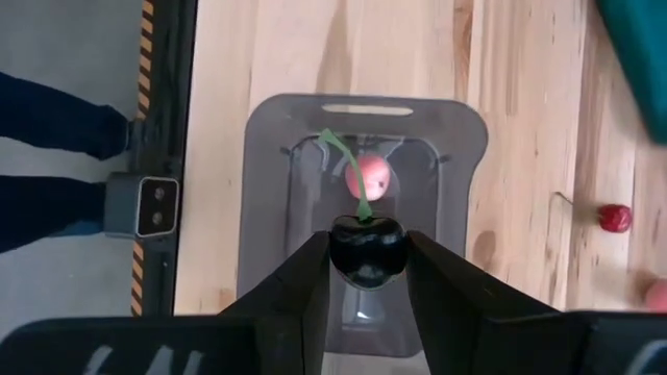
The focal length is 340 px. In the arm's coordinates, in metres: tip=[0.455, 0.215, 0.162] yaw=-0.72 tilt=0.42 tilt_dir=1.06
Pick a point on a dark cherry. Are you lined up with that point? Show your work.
Dark cherry: at (369, 241)
Where the gripper would land: (372, 245)
Offset right in the picture ≈ -0.001 m
Offset up in the picture ≈ 0.002 m
Picture right, in the arm's axes = (cos(yaw), sin(yaw)) = (cos(-0.72), sin(-0.72)) = (0.752, -0.659)
Picture up, in the arm's axes = (-sin(yaw), cos(yaw)) = (0.659, 0.752)
Move = offset right × picture right + offset up × picture up = -0.001 × (0.752, -0.659) + 0.002 × (0.659, 0.752) = (0.001, 0.002) m
Goal = tip + move = (0.455, 0.215) + (0.001, 0.002) = (0.456, 0.217) m
Distance to move = √(0.001² + 0.002²) = 0.002 m
Lined up (within 0.02 m)? 0.002 < 0.02, so yes
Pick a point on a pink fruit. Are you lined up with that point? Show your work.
Pink fruit: at (376, 171)
Where the gripper would land: (372, 245)
Offset right in the picture ≈ 0.003 m
Offset up in the picture ≈ 0.037 m
Picture right, in the arm's axes = (cos(yaw), sin(yaw)) = (cos(-0.72), sin(-0.72)) = (0.752, -0.659)
Picture up, in the arm's axes = (-sin(yaw), cos(yaw)) = (0.659, 0.752)
Move = offset right × picture right + offset up × picture up = 0.003 × (0.752, -0.659) + 0.037 × (0.659, 0.752) = (0.027, 0.026) m
Goal = tip + move = (0.455, 0.215) + (0.027, 0.026) = (0.482, 0.241) m
Distance to move = √(0.027² + 0.026²) = 0.037 m
Lined up (within 0.02 m)? 0.037 ≥ 0.02, so no
